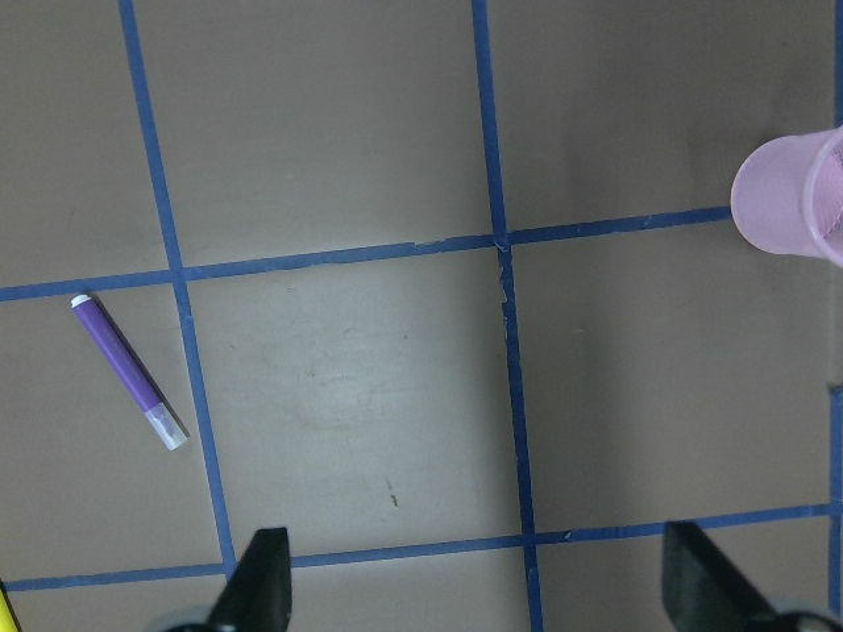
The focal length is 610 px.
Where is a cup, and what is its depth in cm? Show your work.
Pixel: (788, 184)
Opposite edges: (787, 137), (787, 253)
Size in the image = 253 - 137 = 116 px
Real size ≈ 7.3 cm
Depth = focal length · real size / size in the image = 610 · 7.3 / 116 = 38.4 cm
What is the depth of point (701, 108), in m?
0.42
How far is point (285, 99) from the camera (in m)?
0.43
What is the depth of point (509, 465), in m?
0.48
